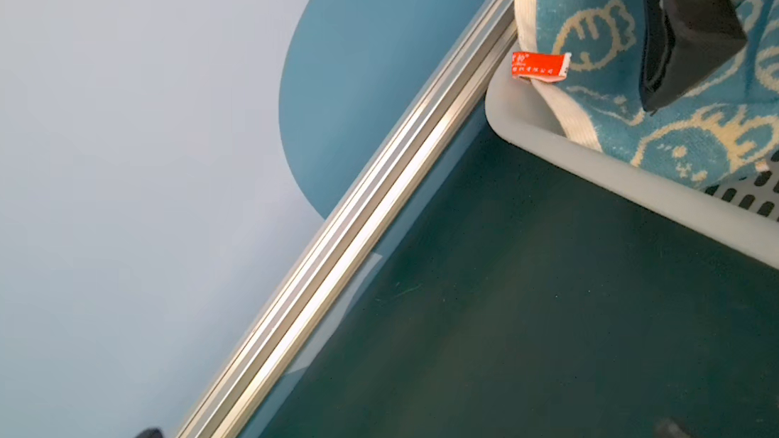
If the robot turned its wrist camera as little as possible so that the towel at pixel (762, 103) ended up dead centre, would it turn right or left?
right
If the robot kept only the left half of the image, would the part of the towel at pixel (762, 103) still be visible?
no
